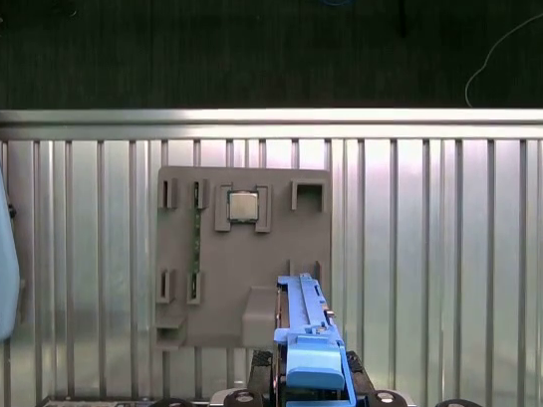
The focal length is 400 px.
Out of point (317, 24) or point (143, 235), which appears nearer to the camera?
point (143, 235)

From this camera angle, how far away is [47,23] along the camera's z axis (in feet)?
4.294

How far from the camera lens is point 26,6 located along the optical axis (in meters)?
1.310

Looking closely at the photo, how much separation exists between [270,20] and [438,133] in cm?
98.8

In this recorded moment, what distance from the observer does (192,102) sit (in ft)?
4.258

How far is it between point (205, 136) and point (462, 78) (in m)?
1.126

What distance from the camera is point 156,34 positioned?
4.258ft

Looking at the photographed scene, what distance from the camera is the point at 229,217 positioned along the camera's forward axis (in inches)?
18.23

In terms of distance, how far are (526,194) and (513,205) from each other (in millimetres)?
21

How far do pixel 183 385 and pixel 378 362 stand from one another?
9.45 inches

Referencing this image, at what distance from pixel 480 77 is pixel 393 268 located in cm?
109.4

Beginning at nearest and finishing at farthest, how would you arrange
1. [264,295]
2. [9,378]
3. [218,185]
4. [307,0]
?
[264,295] → [218,185] → [9,378] → [307,0]

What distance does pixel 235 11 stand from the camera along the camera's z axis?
129.0 cm

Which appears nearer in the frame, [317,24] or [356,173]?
[356,173]

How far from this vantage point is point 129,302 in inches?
19.15

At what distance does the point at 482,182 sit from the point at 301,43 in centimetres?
97.0

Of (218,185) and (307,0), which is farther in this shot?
(307,0)

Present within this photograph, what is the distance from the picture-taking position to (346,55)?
4.217 ft

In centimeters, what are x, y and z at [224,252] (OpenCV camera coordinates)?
(-5.6, 5.8, 47.2)

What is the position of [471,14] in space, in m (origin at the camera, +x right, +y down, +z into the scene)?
(0.668, -0.631, 1.280)

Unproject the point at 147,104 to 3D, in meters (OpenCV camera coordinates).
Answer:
(-0.406, -0.324, 1.302)

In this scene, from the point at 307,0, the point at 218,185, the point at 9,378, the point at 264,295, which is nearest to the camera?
the point at 264,295

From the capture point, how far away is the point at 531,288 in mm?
472
